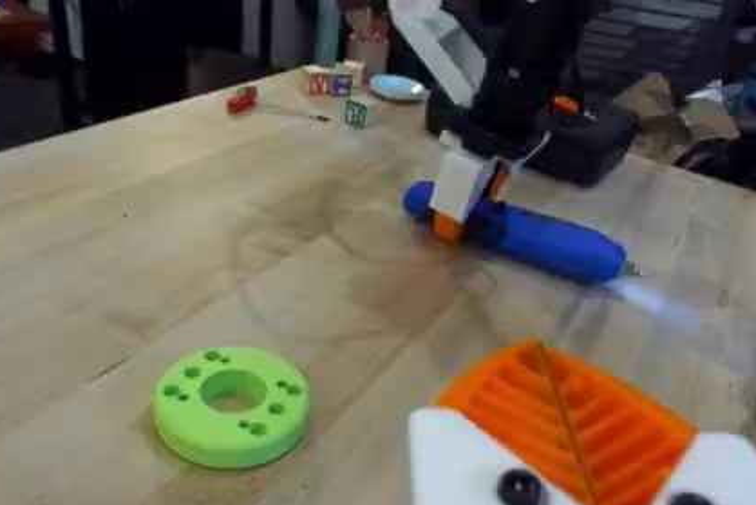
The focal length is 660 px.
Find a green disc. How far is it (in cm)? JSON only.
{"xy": [230, 395], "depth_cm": 40.1}
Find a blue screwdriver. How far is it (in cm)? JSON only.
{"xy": [548, 243], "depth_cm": 56.8}
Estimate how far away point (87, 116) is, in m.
2.668
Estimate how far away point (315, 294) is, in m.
0.511
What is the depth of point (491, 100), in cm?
51.7
